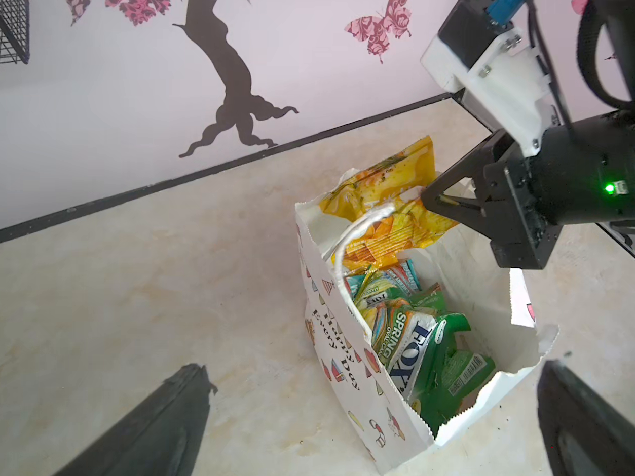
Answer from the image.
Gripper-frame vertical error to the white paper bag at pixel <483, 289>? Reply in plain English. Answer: Move 0.160 meters down.
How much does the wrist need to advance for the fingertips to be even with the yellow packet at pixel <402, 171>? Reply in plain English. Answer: 0.237 meters or so.
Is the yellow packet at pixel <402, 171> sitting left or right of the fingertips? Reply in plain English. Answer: Pretty sure it's right.
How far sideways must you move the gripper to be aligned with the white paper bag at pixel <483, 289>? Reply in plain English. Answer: 0.124 meters right, more or less.
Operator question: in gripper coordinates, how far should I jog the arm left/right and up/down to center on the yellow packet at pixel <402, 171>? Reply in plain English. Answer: Move the gripper 0.036 meters right and 0.043 meters down.
